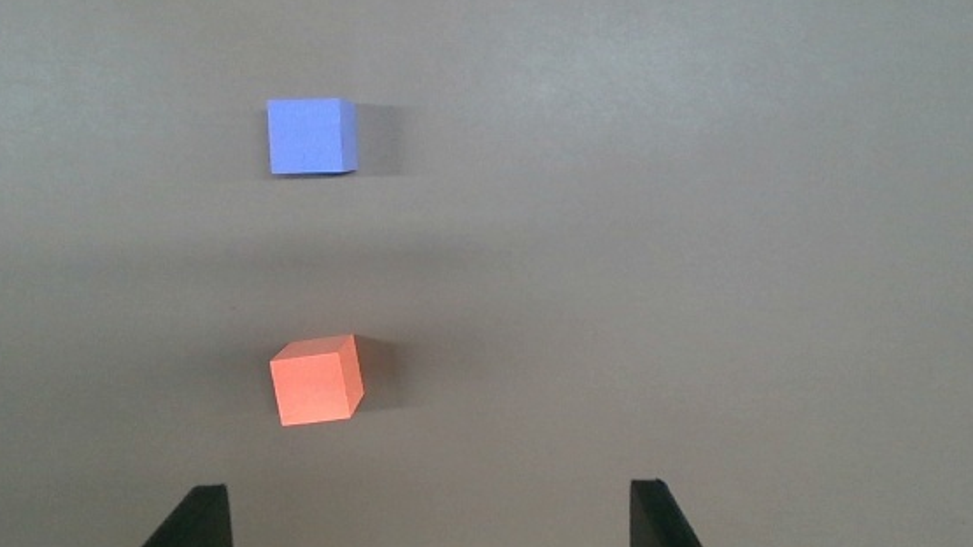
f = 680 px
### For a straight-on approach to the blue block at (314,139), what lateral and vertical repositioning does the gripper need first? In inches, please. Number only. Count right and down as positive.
-4.6, -4.0

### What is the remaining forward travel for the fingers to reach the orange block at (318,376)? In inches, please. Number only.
16.2

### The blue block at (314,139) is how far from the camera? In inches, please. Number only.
21.7

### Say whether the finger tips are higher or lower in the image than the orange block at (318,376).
lower

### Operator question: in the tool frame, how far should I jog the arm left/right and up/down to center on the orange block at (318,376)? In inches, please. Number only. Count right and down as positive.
-4.7, 3.9

